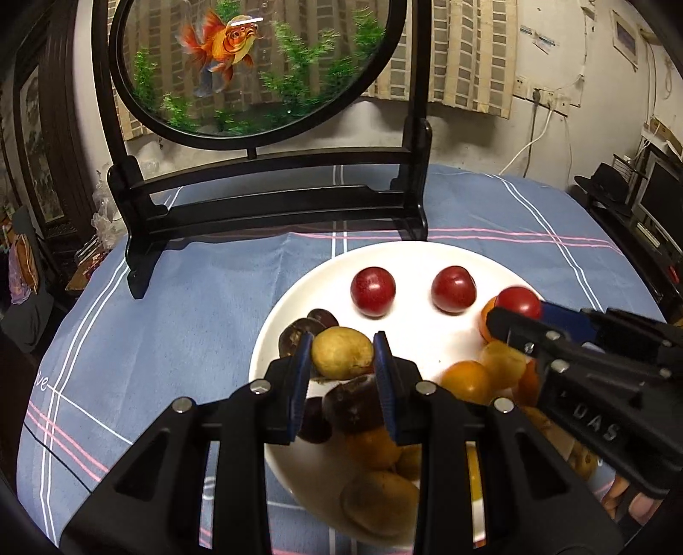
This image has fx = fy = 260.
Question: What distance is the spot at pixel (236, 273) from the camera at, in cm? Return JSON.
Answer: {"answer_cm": 26.5}

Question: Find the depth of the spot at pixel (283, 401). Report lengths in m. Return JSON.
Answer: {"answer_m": 0.074}

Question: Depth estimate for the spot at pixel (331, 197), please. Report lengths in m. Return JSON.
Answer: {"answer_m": 0.281}

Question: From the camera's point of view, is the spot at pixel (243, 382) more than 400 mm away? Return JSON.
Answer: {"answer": false}

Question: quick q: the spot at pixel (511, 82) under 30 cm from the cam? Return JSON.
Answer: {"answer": false}

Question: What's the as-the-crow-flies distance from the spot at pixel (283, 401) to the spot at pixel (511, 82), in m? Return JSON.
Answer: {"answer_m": 0.934}

